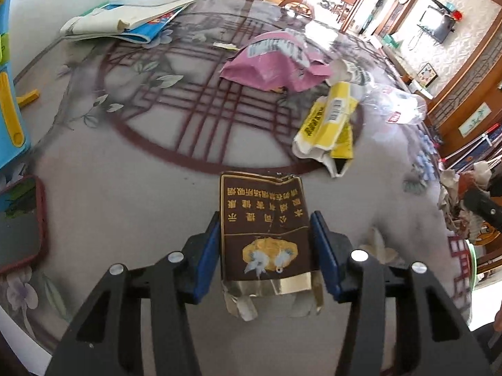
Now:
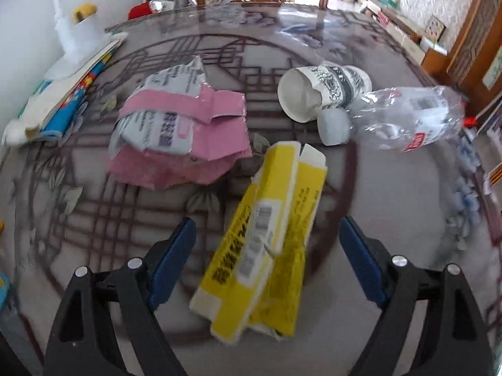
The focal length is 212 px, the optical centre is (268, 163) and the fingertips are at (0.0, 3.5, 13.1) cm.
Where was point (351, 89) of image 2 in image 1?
[364, 79]
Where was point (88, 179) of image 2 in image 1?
[190, 71]
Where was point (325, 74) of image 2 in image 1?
[354, 67]
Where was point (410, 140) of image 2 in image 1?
[392, 114]
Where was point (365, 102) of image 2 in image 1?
[372, 87]
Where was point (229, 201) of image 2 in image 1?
[302, 108]
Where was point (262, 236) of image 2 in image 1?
[339, 108]
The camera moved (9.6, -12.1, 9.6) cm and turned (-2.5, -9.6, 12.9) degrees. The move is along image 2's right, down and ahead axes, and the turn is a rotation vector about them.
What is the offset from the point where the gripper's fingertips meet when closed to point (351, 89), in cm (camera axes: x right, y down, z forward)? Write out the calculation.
In image 1: (364, 79)
Lens distortion: too large to triangulate
Depth ≈ 17.5 cm
Right of the camera ≈ 7.6 cm
Down from the camera ≈ -6.7 cm
Offset = (right, down, depth) − fingertips = (7.6, -6.7, 17.5) − (0.0, 3.5, 13.1) = (7.6, -10.2, 4.4) cm
If I closed now, would that point be between the fingertips? no
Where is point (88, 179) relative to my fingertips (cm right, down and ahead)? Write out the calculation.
In image 1: (190, 71)
Lens distortion: too large to triangulate
Depth ≈ 15.3 cm
Right of the camera ≈ -18.0 cm
Down from the camera ≈ 1.6 cm
Offset = (right, down, depth) − fingertips = (-18.0, 1.6, 15.3) − (0.0, 3.5, 13.1) = (-18.0, -1.9, 2.2) cm
If I closed now, would that point be between the fingertips? no
